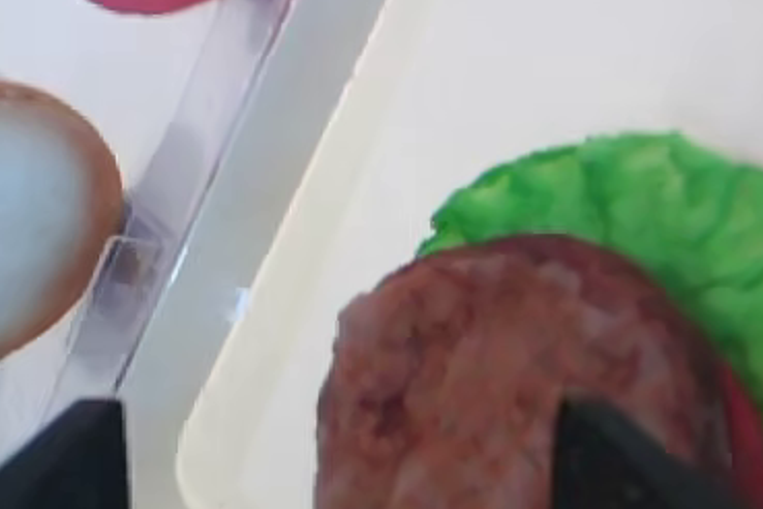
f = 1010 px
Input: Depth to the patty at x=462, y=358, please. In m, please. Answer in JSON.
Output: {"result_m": 0.187}
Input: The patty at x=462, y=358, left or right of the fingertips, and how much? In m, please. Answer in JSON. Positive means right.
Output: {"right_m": 0.023}
